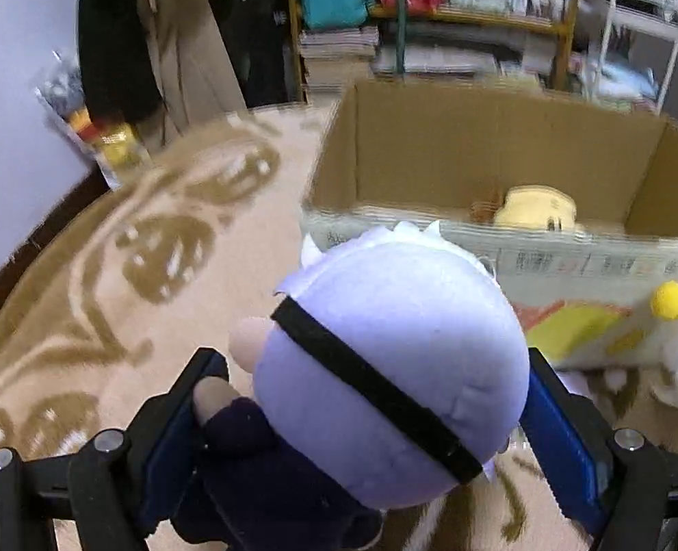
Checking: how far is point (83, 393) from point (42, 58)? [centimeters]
99 cm
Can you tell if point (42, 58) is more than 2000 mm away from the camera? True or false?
false
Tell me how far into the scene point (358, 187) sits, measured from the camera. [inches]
13 in
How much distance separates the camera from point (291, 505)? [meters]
0.08 m
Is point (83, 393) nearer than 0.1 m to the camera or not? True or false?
false
